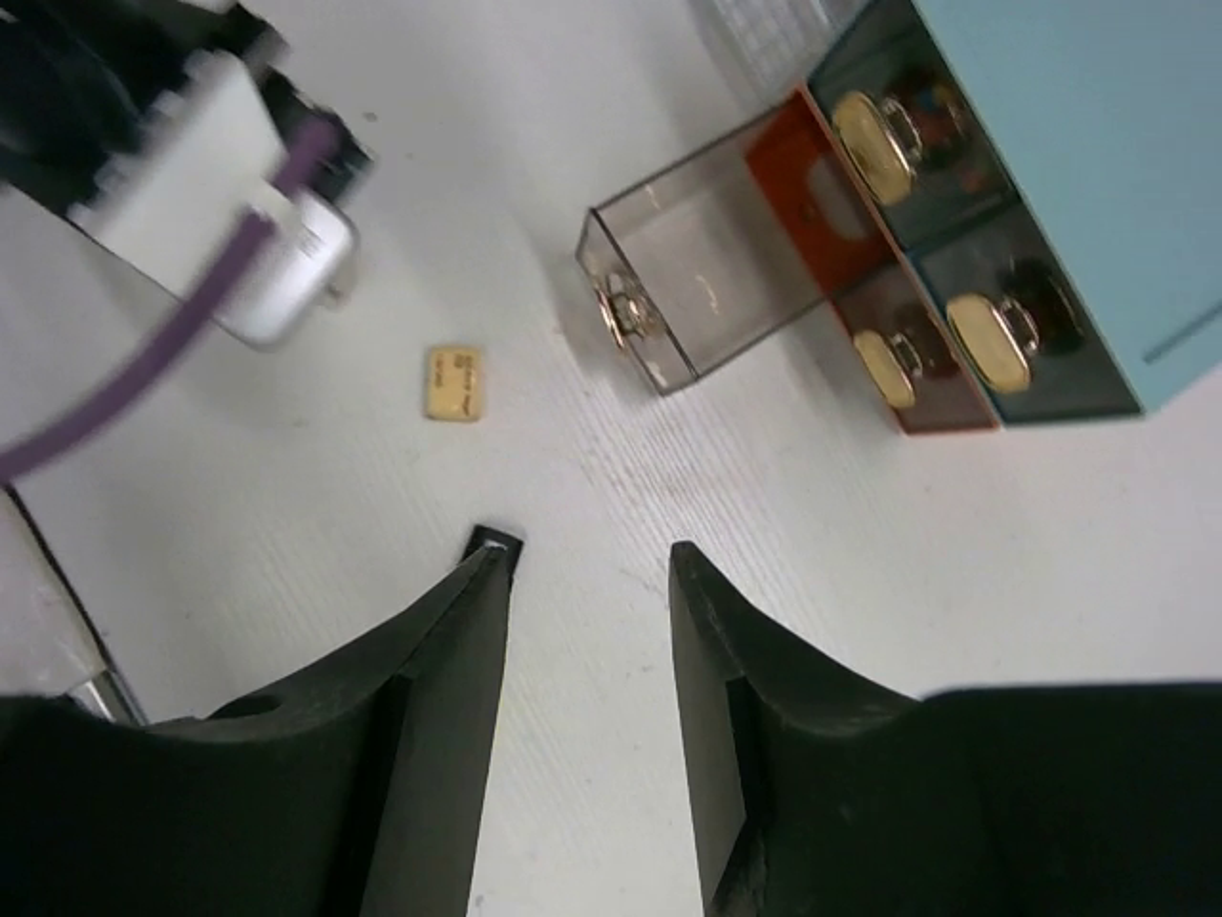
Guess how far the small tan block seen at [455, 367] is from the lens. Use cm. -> 33.6 cm
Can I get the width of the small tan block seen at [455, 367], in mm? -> 23 mm
